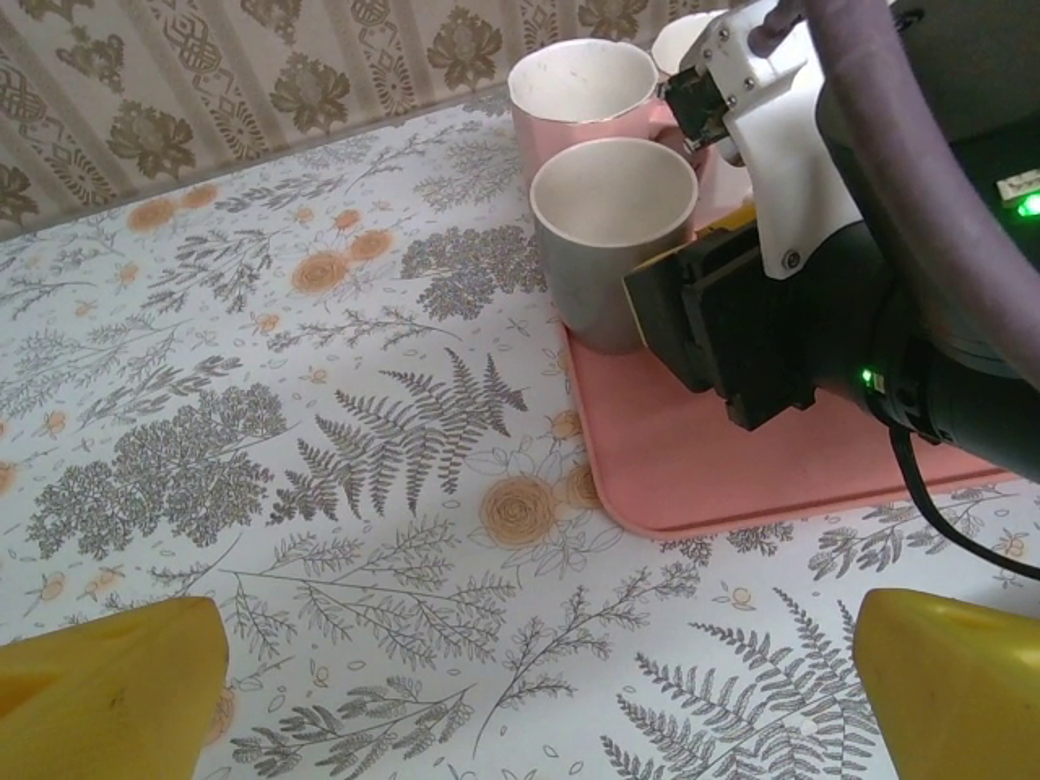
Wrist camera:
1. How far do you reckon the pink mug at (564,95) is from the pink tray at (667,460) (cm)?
21.9 centimeters.
